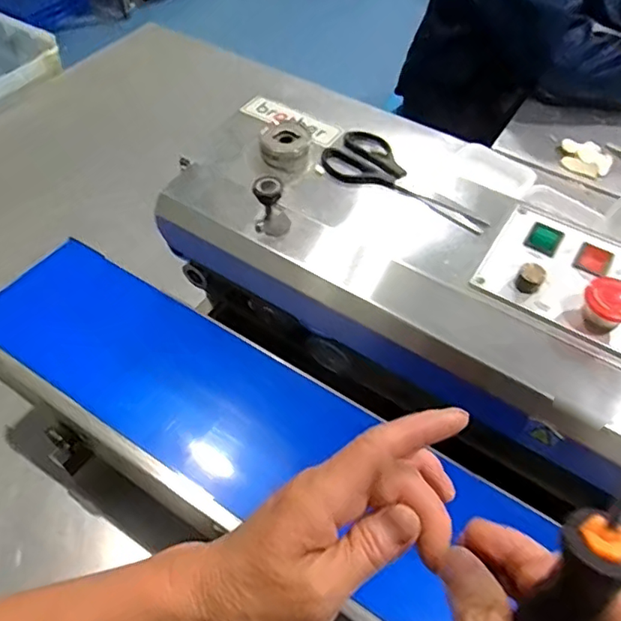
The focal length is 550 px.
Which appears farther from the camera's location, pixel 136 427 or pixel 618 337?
pixel 136 427

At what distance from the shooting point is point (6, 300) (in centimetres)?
55.2

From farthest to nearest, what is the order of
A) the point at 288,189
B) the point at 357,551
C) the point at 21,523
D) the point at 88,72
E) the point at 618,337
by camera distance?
the point at 88,72 > the point at 21,523 > the point at 288,189 > the point at 618,337 > the point at 357,551

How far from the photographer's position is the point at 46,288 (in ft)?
1.843

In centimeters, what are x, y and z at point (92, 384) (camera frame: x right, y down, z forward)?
(-22.3, 7.6, 56.4)

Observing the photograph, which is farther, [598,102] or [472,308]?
[598,102]

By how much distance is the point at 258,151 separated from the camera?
525 mm

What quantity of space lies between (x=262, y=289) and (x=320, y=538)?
0.924ft

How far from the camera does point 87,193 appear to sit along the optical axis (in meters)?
0.882

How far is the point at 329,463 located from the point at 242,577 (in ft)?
0.199

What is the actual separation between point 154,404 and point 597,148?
0.824 m

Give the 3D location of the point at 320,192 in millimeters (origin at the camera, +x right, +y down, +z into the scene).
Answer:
(9, -108, 502)

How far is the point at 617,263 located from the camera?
44.7 centimetres

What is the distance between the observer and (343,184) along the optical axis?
1.678 ft

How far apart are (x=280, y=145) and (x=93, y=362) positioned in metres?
0.289

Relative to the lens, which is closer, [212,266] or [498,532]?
[498,532]

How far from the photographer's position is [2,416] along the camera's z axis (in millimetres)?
644

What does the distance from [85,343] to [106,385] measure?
0.048 metres

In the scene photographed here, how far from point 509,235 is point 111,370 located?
407mm

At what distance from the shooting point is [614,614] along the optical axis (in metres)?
0.198

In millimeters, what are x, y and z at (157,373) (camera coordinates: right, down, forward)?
(-159, 66, 575)

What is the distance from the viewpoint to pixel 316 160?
51.9 centimetres

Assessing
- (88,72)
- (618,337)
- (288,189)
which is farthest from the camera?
(88,72)
